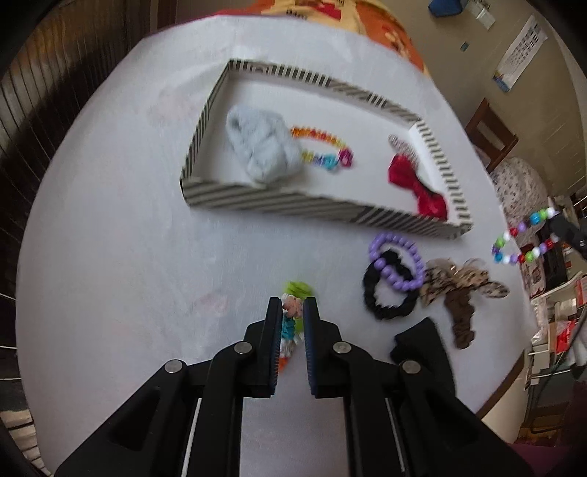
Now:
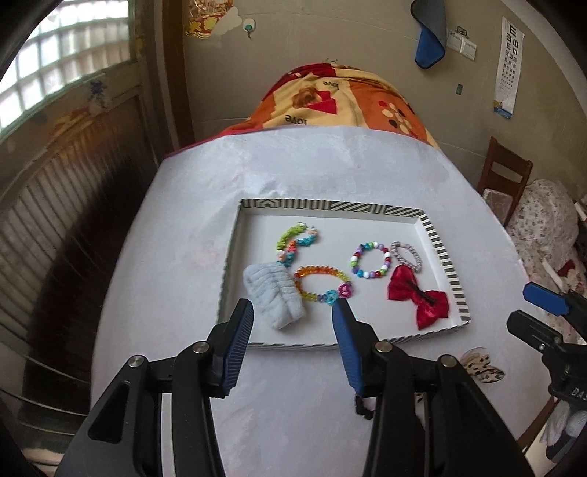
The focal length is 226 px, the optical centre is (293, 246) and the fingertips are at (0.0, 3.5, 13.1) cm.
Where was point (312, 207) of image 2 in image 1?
[308, 81]
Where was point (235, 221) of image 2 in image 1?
[219, 79]
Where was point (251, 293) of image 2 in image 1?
[234, 139]
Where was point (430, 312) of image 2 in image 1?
[431, 206]
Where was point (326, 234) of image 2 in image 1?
[321, 108]
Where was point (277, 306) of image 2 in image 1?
[269, 149]
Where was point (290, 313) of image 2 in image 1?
[285, 159]
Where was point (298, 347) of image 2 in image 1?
[295, 200]
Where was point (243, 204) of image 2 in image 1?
[231, 64]
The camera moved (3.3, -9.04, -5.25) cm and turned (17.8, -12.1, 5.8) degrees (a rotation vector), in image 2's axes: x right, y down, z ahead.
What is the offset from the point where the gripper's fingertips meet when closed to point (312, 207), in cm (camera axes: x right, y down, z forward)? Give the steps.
Match in image 1: (308, 81)
Lens distortion: too large to triangulate
Depth by eye ~ 37.0 cm
Right of the camera = (x - centre x) * depth / focal length = (312 - 293) * 37.0 / 226 = 3.1 cm
Down from the camera = (y - centre y) * depth / focal length = (207 - 246) * 37.0 / 226 = -6.4 cm
From the fingertips = (right, down, depth) - fingertips = (3.1, -6.4, 37.0) - (0.0, 3.5, 13.1) = (3.1, -9.9, 23.9) cm
Between the fingers? no
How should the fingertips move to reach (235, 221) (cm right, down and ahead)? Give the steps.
Match in image 1: (219, 79)
Lens distortion: too large to triangulate
Depth by eye ~ 32.2 cm
Right of the camera ~ -8.5 cm
Down from the camera ~ -3.6 cm
From the fingertips = (right, down, depth) - fingertips = (-8.5, -3.6, 32.2) - (0.0, 3.5, 13.1) = (-8.5, -7.1, 19.1) cm
Between the fingers? no
